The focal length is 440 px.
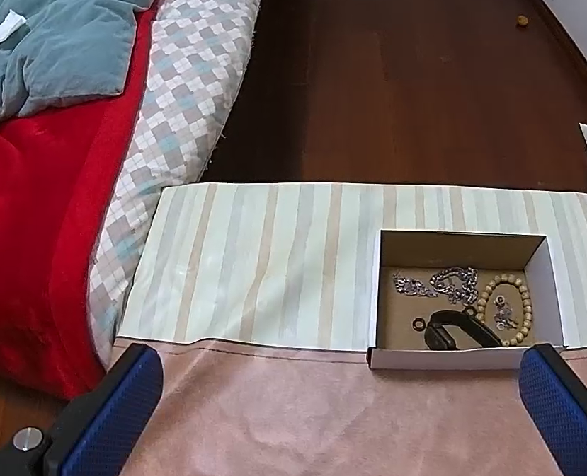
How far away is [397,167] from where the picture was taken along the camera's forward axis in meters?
1.12

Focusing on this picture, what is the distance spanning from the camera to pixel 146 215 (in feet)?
1.75

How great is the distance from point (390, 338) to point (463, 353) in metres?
0.09

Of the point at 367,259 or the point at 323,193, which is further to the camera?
the point at 323,193

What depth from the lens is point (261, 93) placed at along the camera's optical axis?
1339 mm

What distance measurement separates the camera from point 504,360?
1.178 ft

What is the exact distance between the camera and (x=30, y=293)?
1.478ft

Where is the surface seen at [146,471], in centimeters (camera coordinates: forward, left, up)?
(37.5, 15.2, -23.4)

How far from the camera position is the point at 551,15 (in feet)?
4.47

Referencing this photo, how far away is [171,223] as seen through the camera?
0.54 meters

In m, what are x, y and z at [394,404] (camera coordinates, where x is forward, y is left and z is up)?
(0.388, -0.094, -0.161)

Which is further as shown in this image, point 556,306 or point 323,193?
point 323,193

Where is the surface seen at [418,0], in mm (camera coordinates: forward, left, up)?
(1602, -518, 1019)

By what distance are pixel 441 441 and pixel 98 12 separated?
81.1 centimetres

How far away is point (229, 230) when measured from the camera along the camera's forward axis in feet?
1.71

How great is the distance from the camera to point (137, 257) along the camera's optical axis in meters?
0.51

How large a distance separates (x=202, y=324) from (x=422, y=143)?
35.66 inches

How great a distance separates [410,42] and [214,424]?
144.6cm

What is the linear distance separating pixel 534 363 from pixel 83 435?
0.11 m

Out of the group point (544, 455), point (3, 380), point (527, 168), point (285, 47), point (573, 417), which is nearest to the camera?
point (573, 417)

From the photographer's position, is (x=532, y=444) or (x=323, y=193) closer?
(x=532, y=444)

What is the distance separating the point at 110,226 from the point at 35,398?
0.67 m

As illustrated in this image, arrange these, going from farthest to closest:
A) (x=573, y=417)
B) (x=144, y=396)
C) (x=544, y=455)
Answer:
(x=544, y=455), (x=144, y=396), (x=573, y=417)
